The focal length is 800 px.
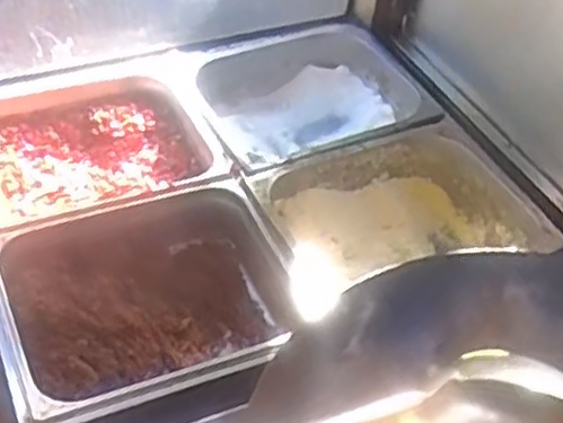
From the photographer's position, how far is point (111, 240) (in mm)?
1003

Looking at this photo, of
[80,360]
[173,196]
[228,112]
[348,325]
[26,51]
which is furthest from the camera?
[228,112]

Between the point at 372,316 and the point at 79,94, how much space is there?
0.68 meters

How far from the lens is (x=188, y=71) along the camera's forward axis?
1258mm

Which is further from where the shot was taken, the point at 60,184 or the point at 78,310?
the point at 60,184

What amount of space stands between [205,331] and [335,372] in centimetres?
32.7

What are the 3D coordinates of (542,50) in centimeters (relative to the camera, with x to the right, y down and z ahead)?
(42.4, -26.3, 133.2)

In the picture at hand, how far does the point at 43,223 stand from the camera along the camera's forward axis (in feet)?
3.21

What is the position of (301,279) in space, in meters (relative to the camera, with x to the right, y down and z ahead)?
(0.026, 0.088, 1.041)

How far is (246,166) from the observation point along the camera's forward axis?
1.03 metres

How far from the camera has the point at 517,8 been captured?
1.28m

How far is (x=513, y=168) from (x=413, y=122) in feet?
0.49

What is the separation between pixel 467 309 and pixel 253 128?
25.76 inches

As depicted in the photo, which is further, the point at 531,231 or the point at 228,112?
the point at 228,112

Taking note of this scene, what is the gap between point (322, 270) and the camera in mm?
1039

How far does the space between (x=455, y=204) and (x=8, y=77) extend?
0.67 m

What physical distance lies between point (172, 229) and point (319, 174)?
21.4cm

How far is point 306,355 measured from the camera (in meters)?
0.64

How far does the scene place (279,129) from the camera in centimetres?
124.7

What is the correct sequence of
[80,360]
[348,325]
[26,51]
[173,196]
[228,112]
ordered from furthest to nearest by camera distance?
[228,112] → [26,51] → [173,196] → [80,360] → [348,325]

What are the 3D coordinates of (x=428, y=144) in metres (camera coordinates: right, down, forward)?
(0.203, -0.092, 1.124)

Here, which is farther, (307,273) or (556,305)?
(307,273)

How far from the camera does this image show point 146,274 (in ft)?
3.38
